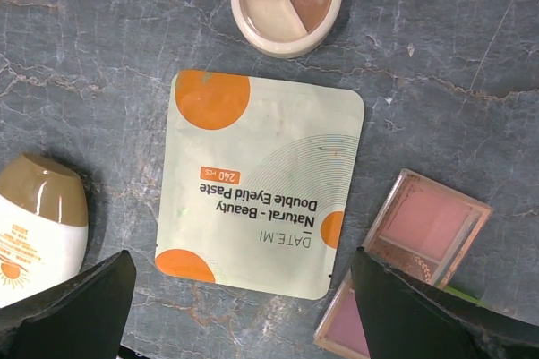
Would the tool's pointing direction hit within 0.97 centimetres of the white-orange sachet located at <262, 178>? No.
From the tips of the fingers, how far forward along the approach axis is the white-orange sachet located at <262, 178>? 2.4 inches or so.
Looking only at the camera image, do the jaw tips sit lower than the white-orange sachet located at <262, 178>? Yes.
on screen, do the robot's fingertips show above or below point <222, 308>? The robot's fingertips appear above point <222, 308> in the picture.
